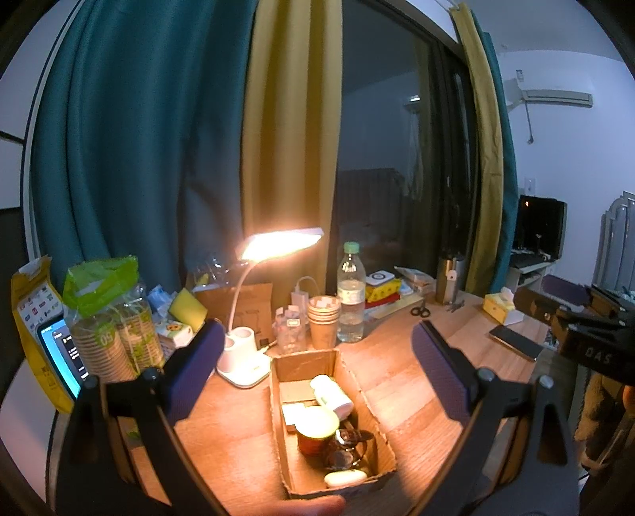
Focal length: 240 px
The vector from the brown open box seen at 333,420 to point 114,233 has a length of 549 mm.
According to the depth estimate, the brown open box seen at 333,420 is 261 mm from the camera.
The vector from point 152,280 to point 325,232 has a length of 448 mm.
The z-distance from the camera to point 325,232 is 641 mm.
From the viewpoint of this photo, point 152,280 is 463 mm away.
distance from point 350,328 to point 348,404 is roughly 238 mm
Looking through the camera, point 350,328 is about 532 mm away.
